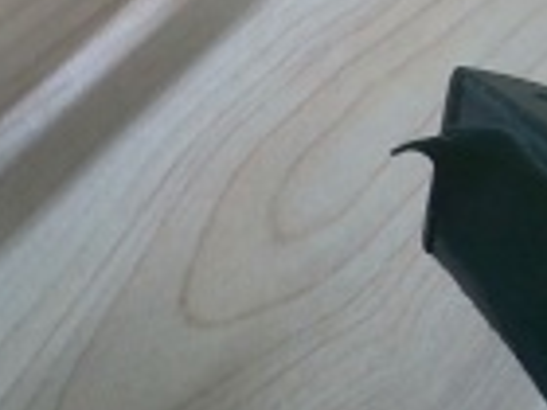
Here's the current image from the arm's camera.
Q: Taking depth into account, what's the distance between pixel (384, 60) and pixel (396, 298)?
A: 46 mm
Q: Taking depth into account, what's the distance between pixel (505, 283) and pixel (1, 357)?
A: 79 mm
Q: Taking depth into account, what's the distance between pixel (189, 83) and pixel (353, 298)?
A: 48 mm
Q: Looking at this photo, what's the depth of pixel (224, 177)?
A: 154 mm
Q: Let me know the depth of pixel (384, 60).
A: 167 mm
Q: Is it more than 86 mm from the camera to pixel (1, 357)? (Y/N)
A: Y
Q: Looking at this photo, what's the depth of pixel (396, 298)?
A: 151 mm
